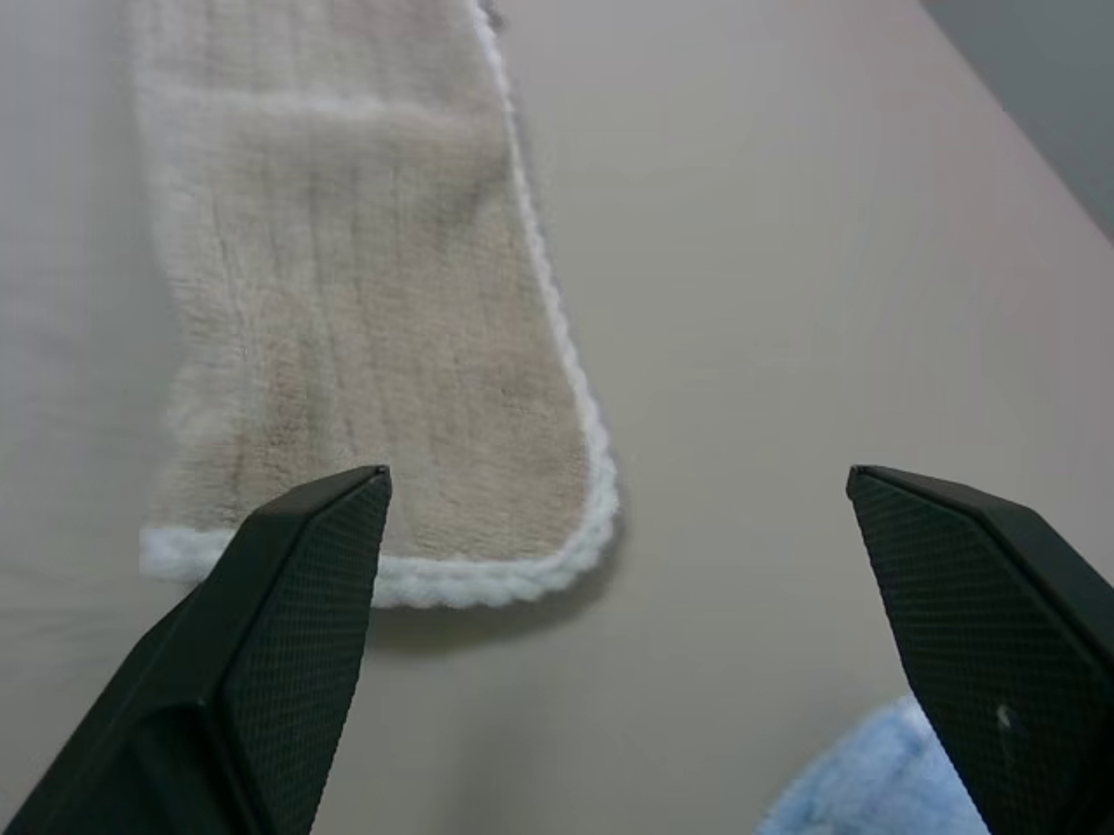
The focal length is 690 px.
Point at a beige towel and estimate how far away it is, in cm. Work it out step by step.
Location: (350, 242)
Opposite edges: (177, 305), (557, 298)
Size in pixels = sqrt((557 - 177)^2 + (305 - 298)^2) = 380 px
Actual size: about 10.2 cm
Depth = focal length * actual size / size in pixels = 690 * 10.2 / 380 = 18.5 cm
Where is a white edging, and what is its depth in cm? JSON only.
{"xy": [176, 552], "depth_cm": 14.2}
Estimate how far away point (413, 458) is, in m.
0.16
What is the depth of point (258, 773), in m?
0.06
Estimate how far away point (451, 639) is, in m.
0.16
